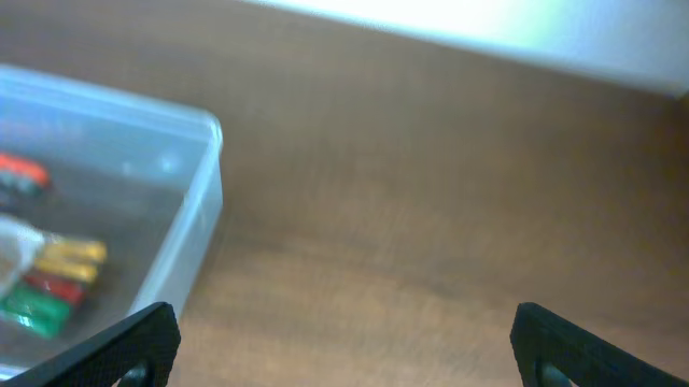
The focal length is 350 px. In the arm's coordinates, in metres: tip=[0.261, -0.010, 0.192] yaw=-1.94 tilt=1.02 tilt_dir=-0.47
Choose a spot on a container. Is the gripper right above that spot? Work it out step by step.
Container: at (125, 146)
Spot straight below the gripper: (297, 385)
Offset right in the picture ~ -0.167 m
Offset up in the picture ~ 0.177 m
Picture right, in the arm's axes = (cos(yaw), sin(yaw)) = (cos(-1.94), sin(-1.94)) = (-0.361, -0.933)
Picture up, in the arm's axes = (-sin(yaw), cos(yaw)) = (0.933, -0.361)
Move = offset right * picture right + offset up * picture up = -0.167 * (-0.361, -0.933) + 0.177 * (0.933, -0.361) = (0.225, 0.092) m
Target = tip + move = (0.261, -0.010) + (0.225, 0.092) = (0.486, 0.082) m
Distance to move = sqrt(0.225**2 + 0.092**2) = 0.243 m
Lined up (within 0.02 m)? 0.243 >= 0.02, so no
